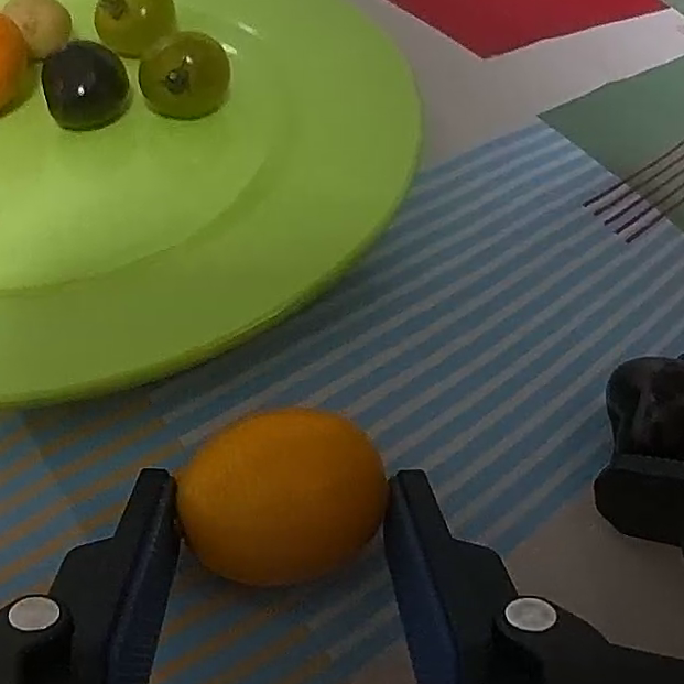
teleop here, will the orange at <285, 495> fit between the pads at 7.6 centimeters open?
Answer: Yes
How far back from the lens is the orange at <285, 495>? Report lengths in centimeters. A rough figure will do. Tell me briefly.
Answer: 11 centimeters.
